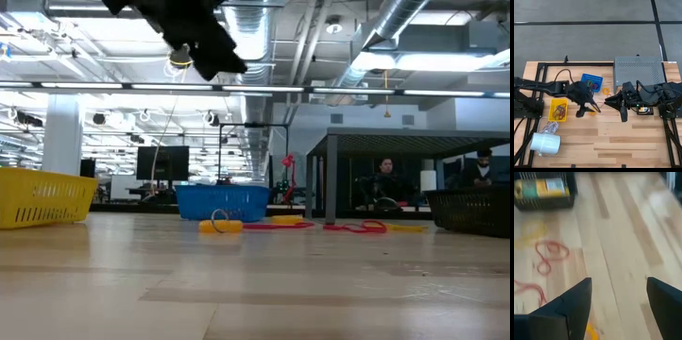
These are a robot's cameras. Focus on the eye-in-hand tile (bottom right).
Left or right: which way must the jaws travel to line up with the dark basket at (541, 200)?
left

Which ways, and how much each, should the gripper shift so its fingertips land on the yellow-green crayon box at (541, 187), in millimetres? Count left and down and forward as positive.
(174, -92, 312)

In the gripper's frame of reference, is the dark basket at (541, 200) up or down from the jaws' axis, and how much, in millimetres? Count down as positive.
-61

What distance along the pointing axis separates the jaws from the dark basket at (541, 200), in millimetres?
275

